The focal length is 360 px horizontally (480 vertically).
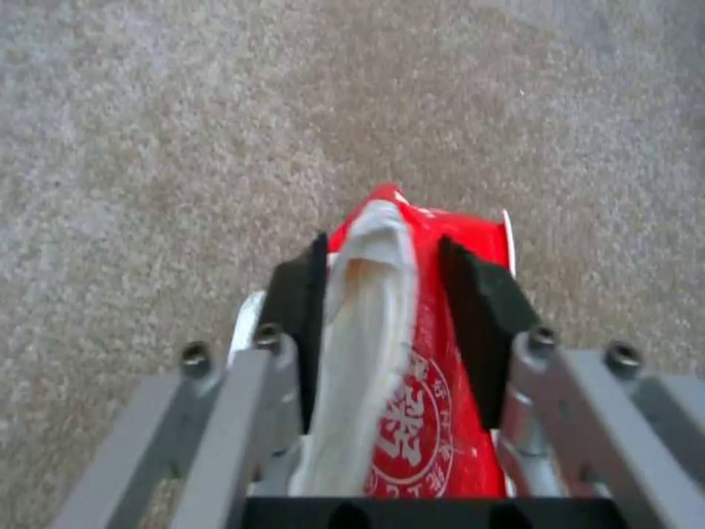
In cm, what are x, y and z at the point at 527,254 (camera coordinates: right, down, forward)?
(9.0, -0.4, 18.4)

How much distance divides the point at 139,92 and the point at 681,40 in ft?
1.350

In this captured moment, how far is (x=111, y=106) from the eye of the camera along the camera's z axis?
0.163 m

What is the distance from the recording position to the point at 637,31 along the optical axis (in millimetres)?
295

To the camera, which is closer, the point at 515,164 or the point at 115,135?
the point at 115,135

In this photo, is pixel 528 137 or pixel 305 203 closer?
pixel 305 203

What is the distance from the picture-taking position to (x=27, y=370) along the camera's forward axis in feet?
0.392

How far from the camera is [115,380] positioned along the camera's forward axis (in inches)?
4.87

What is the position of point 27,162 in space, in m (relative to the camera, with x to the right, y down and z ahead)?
(-0.134, -0.031, 0.145)

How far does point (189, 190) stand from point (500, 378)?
0.136 meters

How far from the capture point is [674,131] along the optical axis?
0.828 feet

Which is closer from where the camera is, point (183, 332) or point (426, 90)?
point (183, 332)

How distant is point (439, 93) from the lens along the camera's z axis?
214 mm

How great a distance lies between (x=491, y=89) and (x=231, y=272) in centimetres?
18.1

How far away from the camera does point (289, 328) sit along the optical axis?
0.279 ft

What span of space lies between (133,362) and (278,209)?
0.073 m

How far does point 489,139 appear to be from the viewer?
20.9 cm
